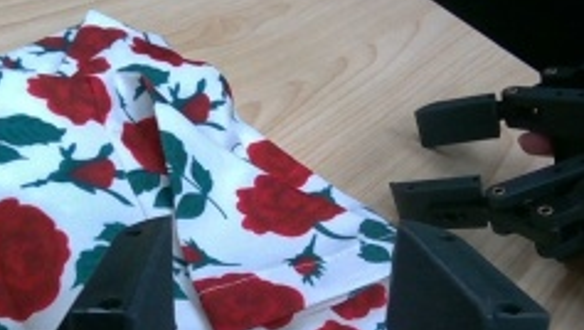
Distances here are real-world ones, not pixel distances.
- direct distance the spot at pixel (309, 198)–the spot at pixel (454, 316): 12 cm
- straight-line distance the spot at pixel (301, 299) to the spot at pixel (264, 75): 18 cm
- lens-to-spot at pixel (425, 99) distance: 35 cm
